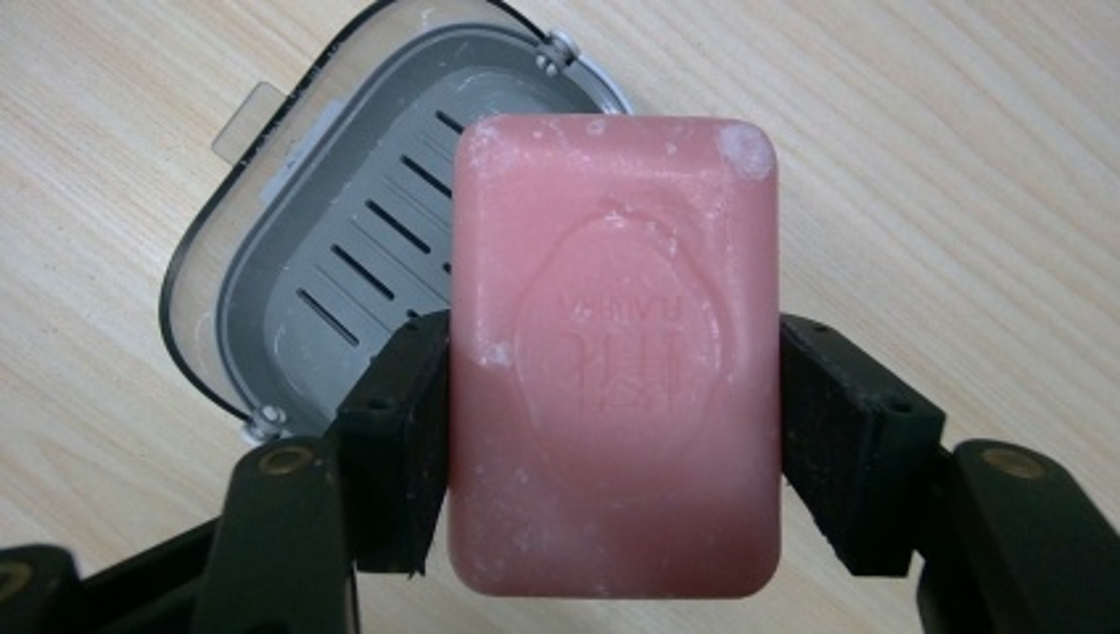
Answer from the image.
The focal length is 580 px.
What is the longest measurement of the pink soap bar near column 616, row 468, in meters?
0.07
